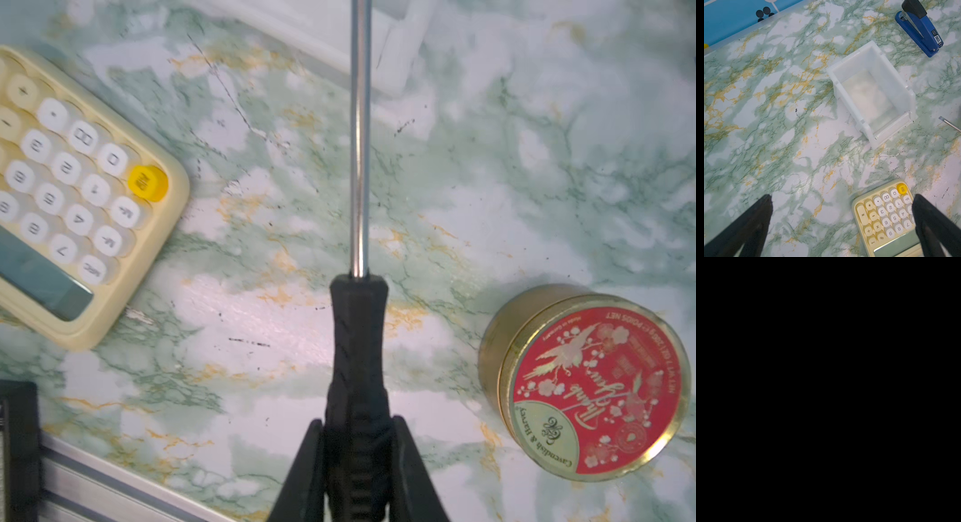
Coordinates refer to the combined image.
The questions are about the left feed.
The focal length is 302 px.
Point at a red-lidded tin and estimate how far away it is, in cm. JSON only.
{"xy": [585, 383], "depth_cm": 16.2}
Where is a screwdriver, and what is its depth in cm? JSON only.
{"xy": [356, 336], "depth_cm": 7.6}
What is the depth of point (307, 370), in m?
0.203
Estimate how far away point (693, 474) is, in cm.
20.7
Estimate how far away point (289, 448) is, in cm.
21.1
